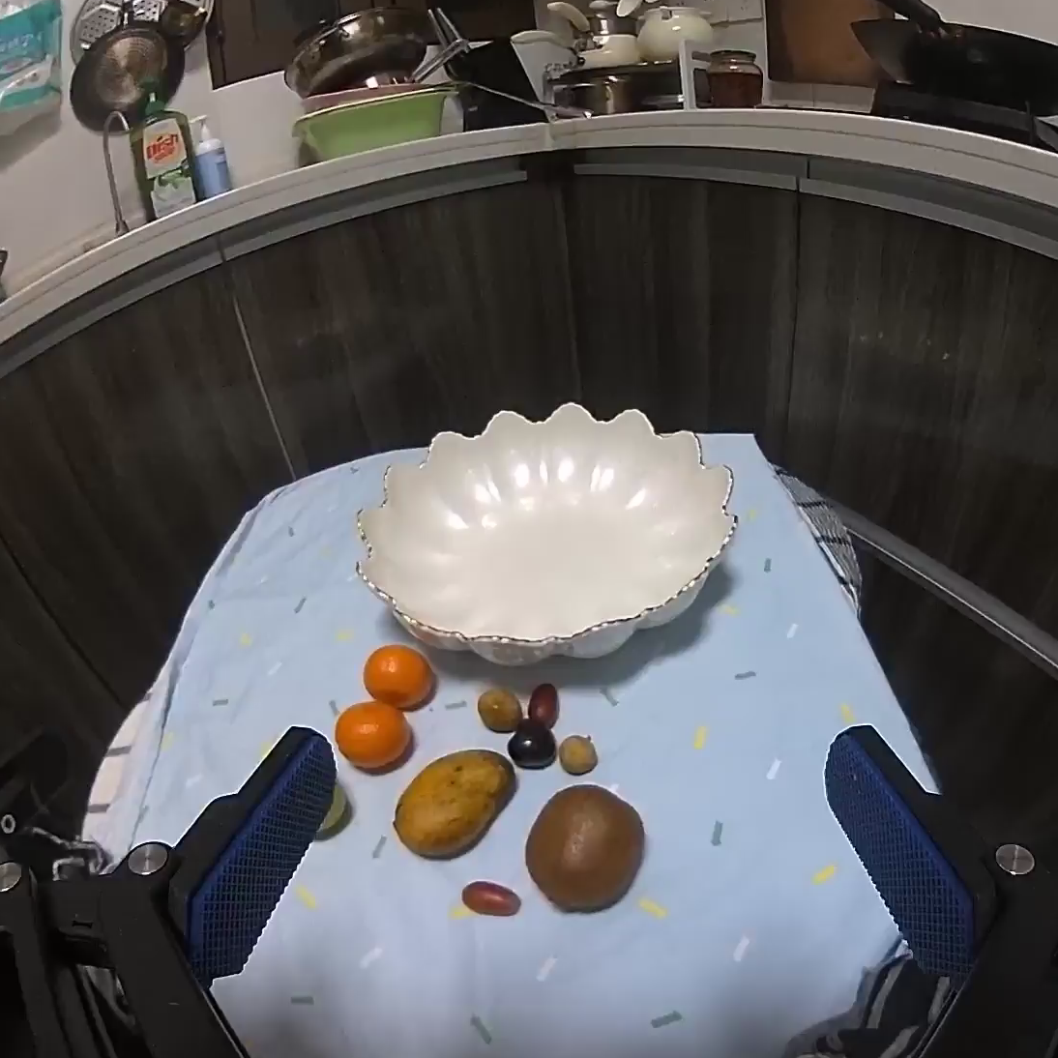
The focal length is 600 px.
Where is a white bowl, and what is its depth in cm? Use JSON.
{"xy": [562, 534], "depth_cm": 49.9}
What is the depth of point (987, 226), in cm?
31.0
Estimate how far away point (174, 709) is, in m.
0.378
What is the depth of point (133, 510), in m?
0.569
